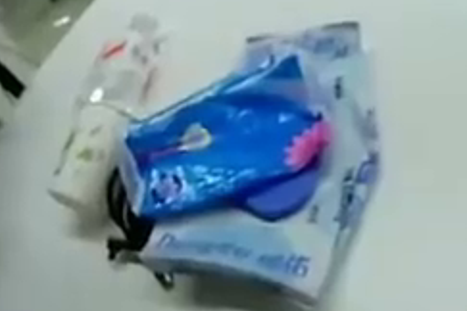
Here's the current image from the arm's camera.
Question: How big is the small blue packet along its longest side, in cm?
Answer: 13.1 cm

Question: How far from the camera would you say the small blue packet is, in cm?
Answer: 26.6 cm

